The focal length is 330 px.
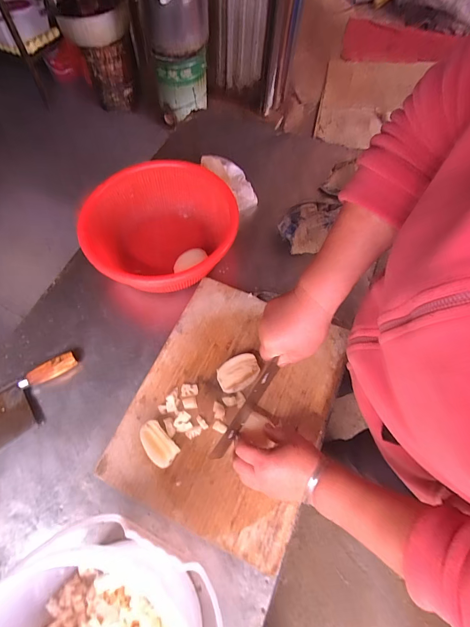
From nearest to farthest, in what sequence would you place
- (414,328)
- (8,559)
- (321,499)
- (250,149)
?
(414,328)
(321,499)
(8,559)
(250,149)

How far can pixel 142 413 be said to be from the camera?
0.540m

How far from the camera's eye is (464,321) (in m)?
0.214

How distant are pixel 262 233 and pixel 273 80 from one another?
136.2cm

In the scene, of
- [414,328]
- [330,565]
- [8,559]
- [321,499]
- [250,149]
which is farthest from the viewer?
[330,565]

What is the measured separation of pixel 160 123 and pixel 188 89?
1.047 feet

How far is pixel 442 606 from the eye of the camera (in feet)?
0.938

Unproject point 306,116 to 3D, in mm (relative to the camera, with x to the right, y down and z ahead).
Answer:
(392, -1101, 1874)

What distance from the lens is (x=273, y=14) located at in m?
1.528

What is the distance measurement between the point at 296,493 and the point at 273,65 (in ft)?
6.189

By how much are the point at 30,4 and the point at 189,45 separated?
909 mm

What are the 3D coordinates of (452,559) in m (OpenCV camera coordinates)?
(0.181, 0.207, 0.291)

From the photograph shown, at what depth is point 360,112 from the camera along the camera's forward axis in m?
1.862

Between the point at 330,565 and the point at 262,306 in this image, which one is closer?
the point at 262,306

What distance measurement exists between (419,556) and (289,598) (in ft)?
3.019

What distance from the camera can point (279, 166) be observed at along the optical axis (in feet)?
2.702

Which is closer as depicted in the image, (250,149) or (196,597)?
(196,597)

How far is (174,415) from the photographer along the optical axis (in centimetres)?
53.8

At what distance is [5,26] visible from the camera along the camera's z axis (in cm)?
147.7

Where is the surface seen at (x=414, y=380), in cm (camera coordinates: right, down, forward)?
(13.6, 5.1, 26.2)

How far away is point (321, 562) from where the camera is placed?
101.7 centimetres

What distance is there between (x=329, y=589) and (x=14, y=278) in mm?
1632

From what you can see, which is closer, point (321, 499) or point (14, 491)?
point (321, 499)
